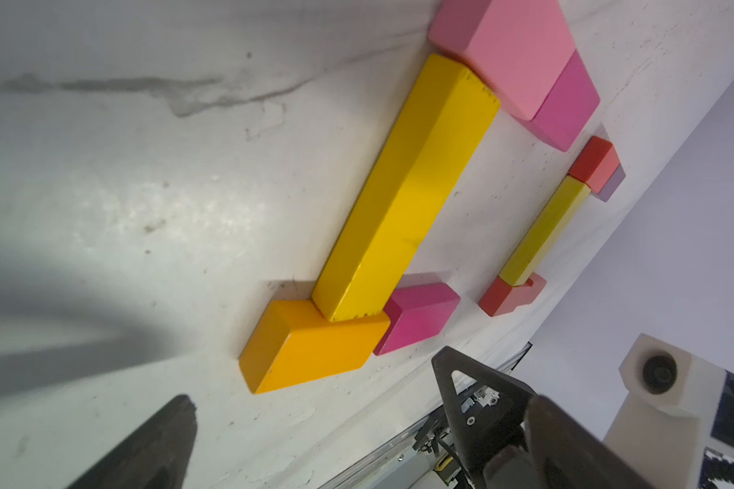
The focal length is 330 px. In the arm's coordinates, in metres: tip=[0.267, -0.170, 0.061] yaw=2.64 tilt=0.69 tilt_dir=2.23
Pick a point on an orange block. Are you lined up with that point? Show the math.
Orange block: at (301, 348)
Spot straight below the gripper: (305, 326)
Error right in the picture ≈ -0.004 m
Error up in the picture ≈ -0.008 m
Picture right, in the arm's axes = (cos(yaw), sin(yaw)) = (cos(2.64), sin(2.64)) = (-0.877, 0.481)
Picture up, in the arm's axes = (-sin(yaw), cos(yaw)) = (-0.481, -0.877)
Move = error right × picture right + error up × picture up = -0.004 × (-0.877, 0.481) + (-0.008) × (-0.481, -0.877) = (0.007, 0.005) m
Goal = tip + move = (0.267, -0.170) + (0.007, 0.005) = (0.274, -0.165) m
Distance to move = √(0.007² + 0.005²) = 0.009 m
Lined up (within 0.02 m)? 0.009 < 0.02, so yes
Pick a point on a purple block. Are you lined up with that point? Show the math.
Purple block: at (419, 309)
Spot straight below the gripper: (305, 326)
Error right in the picture ≈ 0.059 m
Error up in the picture ≈ -0.038 m (as if seen from straight overhead; perspective puts the point's pixel above the landing spot)
Picture right, in the arm's axes = (cos(yaw), sin(yaw)) = (cos(2.64), sin(2.64)) = (-0.877, 0.481)
Picture up, in the arm's axes = (-sin(yaw), cos(yaw)) = (-0.481, -0.877)
Move = error right × picture right + error up × picture up = 0.059 × (-0.877, 0.481) + (-0.038) × (-0.481, -0.877) = (-0.033, 0.062) m
Goal = tip + move = (0.267, -0.170) + (-0.033, 0.062) = (0.234, -0.108) m
Distance to move = √((-0.033)² + 0.062²) = 0.070 m
Lined up (within 0.02 m)? 0.070 ≥ 0.02, so no
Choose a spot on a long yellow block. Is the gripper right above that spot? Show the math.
Long yellow block: at (449, 110)
Spot straight below the gripper: (305, 326)
Error right in the picture ≈ 0.055 m
Error up in the picture ≈ 0.061 m
Picture right, in the arm's axes = (cos(yaw), sin(yaw)) = (cos(2.64), sin(2.64)) = (-0.877, 0.481)
Picture up, in the arm's axes = (-sin(yaw), cos(yaw)) = (-0.481, -0.877)
Move = error right × picture right + error up × picture up = 0.055 × (-0.877, 0.481) + 0.061 × (-0.481, -0.877) = (-0.078, -0.027) m
Goal = tip + move = (0.267, -0.170) + (-0.078, -0.027) = (0.189, -0.197) m
Distance to move = √((-0.078)² + (-0.027)²) = 0.083 m
Lined up (within 0.02 m)? 0.083 ≥ 0.02, so no
